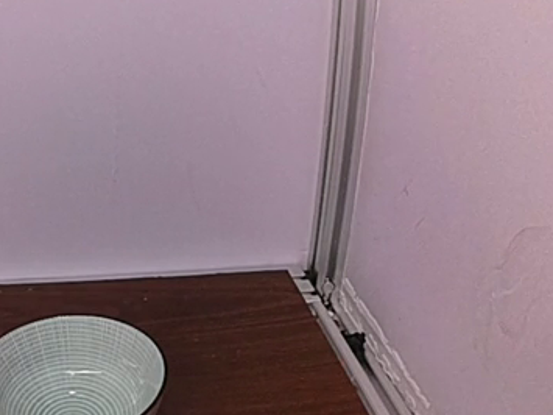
The surface at (441, 311) and the surface at (552, 323) sit about 11.4 centimeters from each other.
Measured from the camera, the closer of the surface at (514, 325) and the surface at (348, 270) is the surface at (514, 325).
Ranking the surface at (497, 269) and the surface at (552, 323) by depth, the farther comes out as the surface at (497, 269).
The distance between the lens and the surface at (469, 281) is 34.3 centimeters.
